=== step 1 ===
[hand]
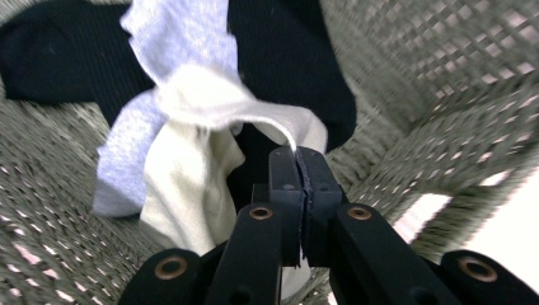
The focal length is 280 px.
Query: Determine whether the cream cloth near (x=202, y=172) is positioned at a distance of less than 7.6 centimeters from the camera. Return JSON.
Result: {"estimate": false}
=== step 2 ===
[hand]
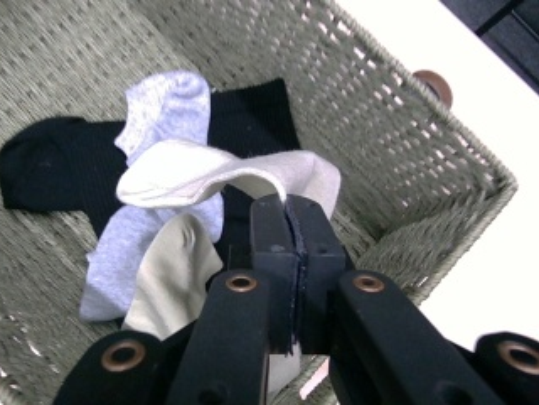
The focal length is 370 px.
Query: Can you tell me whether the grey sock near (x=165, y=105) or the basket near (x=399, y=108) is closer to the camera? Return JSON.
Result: {"estimate": "basket"}
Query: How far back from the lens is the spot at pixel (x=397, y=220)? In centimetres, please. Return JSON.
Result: {"estimate_cm": 30.8}
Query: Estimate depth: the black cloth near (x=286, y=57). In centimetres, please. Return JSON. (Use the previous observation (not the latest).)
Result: {"estimate_cm": 20.8}
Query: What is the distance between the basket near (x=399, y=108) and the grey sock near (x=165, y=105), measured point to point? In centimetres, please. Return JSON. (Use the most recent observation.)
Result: {"estimate_cm": 16.8}
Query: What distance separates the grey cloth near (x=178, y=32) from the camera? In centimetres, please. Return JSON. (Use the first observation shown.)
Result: {"estimate_cm": 18.4}
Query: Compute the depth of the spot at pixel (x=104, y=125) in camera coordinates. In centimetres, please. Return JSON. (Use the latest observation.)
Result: {"estimate_cm": 27.8}
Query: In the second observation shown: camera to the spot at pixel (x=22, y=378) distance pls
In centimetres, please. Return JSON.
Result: {"estimate_cm": 17.0}
